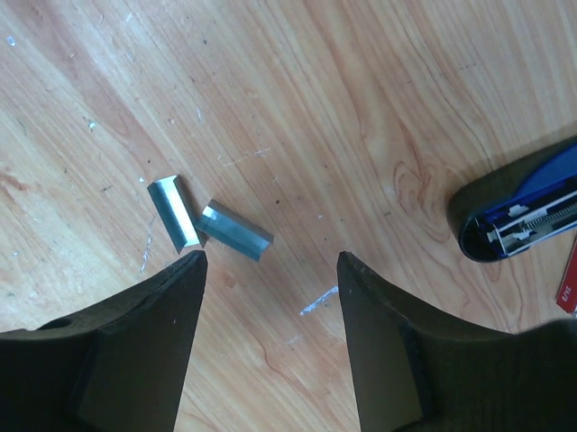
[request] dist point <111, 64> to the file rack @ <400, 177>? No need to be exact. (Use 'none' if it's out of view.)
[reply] none
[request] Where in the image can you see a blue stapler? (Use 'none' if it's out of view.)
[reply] <526, 216>
